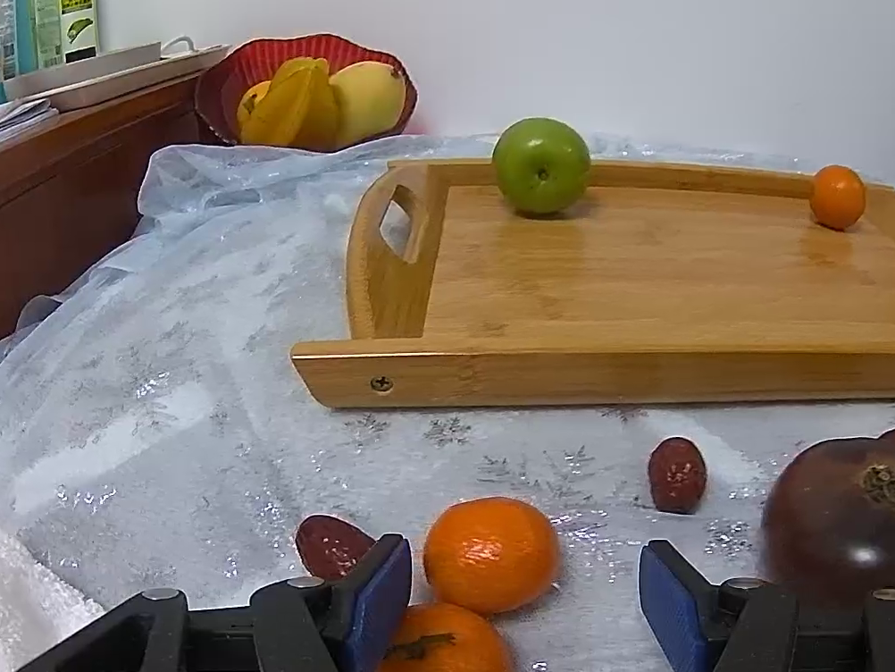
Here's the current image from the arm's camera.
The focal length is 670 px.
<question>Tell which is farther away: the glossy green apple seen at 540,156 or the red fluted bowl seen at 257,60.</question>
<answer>The red fluted bowl</answer>
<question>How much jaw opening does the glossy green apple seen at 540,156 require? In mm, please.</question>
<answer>56 mm</answer>
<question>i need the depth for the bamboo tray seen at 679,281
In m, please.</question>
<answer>0.320 m</answer>
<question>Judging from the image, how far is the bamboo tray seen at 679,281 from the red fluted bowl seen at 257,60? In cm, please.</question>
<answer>53.5 cm</answer>
